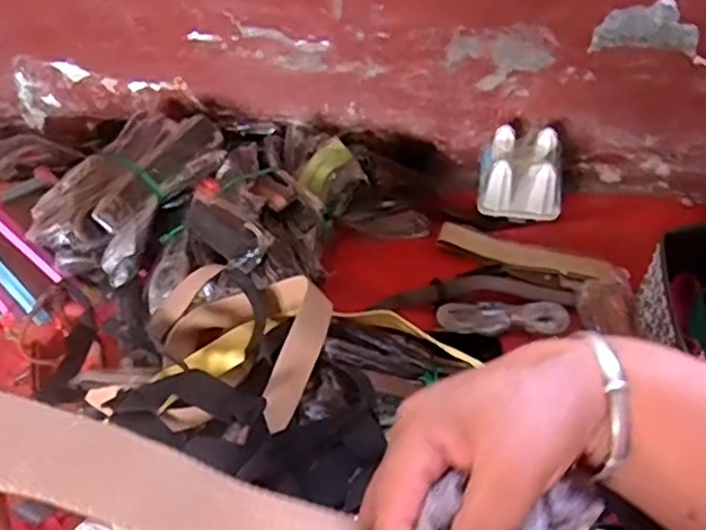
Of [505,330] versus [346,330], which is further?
[505,330]

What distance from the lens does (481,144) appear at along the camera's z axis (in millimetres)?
1148

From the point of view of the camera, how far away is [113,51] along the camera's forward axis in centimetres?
113.5

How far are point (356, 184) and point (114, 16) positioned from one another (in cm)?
44.9

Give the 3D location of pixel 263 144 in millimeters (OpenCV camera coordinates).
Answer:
(-142, -190, 1120)

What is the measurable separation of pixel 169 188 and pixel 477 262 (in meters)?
0.465

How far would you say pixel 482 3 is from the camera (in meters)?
0.980

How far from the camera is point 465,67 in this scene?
1045 millimetres

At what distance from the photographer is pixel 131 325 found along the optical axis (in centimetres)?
94.1

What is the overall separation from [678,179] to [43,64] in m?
1.061

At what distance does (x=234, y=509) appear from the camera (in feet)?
0.875

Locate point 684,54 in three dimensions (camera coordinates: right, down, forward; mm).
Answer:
(454, -288, 971)

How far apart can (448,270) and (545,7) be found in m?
0.388

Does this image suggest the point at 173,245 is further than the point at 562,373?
Yes

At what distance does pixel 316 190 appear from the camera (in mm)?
1050

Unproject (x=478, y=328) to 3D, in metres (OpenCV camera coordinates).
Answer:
(0.171, 0.086, 0.961)

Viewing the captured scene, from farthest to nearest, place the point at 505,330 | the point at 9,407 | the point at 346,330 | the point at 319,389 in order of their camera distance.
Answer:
the point at 505,330
the point at 346,330
the point at 319,389
the point at 9,407

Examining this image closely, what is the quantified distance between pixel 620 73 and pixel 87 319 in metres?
0.817

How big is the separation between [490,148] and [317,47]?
0.306 meters

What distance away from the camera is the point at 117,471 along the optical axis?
9.73 inches

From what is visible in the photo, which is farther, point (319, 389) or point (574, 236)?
point (574, 236)

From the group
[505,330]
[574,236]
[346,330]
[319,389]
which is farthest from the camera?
[574,236]

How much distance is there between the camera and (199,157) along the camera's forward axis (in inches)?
42.05
